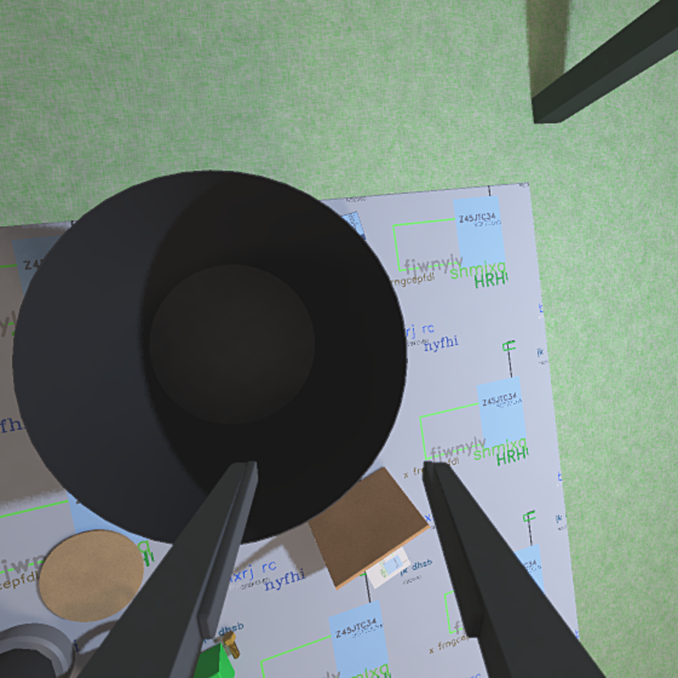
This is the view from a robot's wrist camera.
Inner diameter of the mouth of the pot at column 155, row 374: 239 mm
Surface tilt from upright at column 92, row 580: 90 degrees
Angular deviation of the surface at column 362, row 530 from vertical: 20 degrees
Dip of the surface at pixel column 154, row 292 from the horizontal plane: 72 degrees
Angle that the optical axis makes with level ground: 75 degrees
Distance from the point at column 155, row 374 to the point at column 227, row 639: 311 mm
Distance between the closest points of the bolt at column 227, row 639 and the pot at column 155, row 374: 229 mm
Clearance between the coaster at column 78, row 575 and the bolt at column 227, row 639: 111 mm
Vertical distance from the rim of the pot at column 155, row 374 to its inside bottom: 195 mm
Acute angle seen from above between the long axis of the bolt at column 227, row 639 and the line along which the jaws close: 70 degrees
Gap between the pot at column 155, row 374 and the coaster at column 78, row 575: 138 mm
